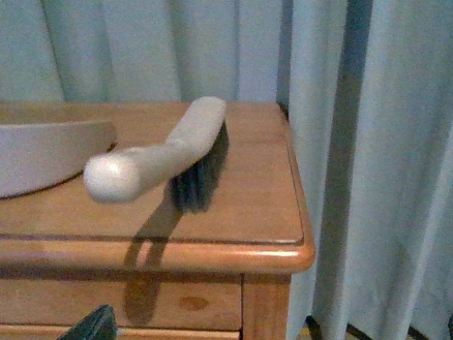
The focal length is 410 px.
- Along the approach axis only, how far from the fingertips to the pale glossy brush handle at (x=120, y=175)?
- 9.5 cm ahead.
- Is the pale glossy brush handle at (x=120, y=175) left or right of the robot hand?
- My answer: left.
